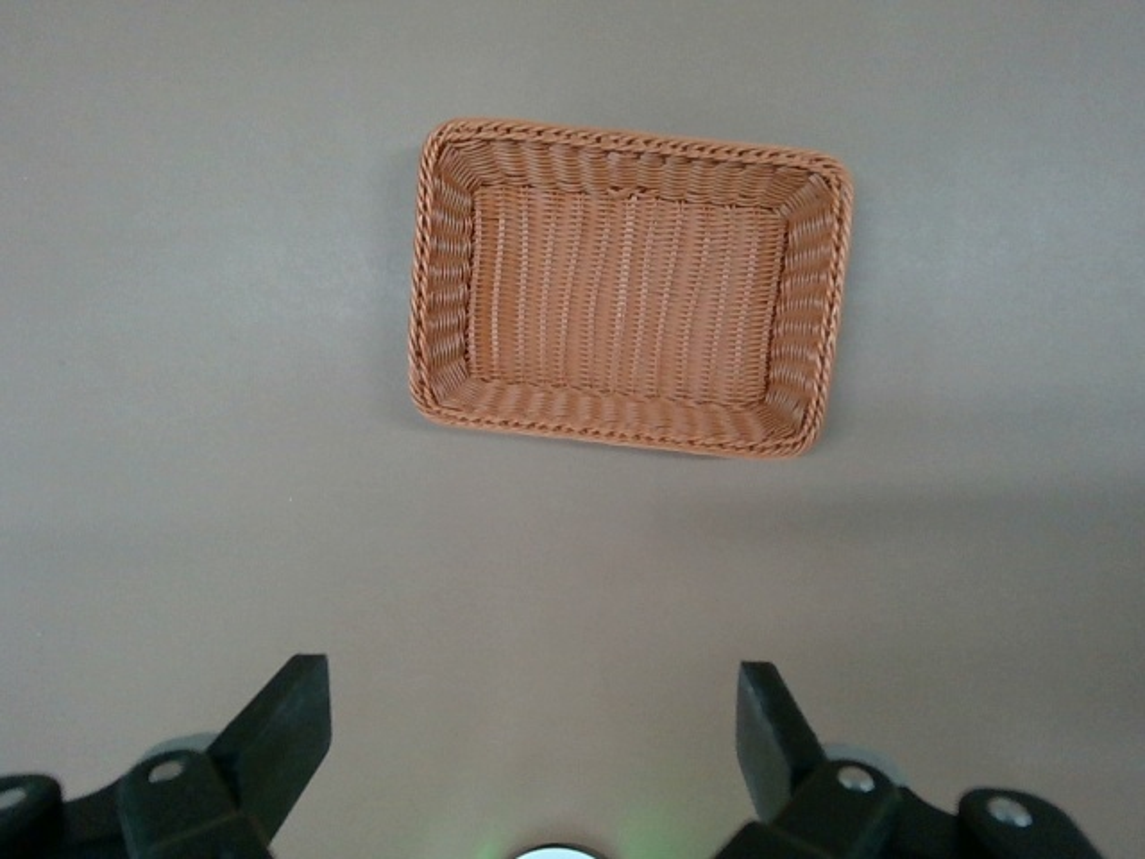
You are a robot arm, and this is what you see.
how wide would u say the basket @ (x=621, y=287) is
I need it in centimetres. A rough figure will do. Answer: 24 centimetres
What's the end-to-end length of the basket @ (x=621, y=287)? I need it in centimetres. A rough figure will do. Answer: 34 centimetres
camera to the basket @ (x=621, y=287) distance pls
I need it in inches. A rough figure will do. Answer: 24 inches
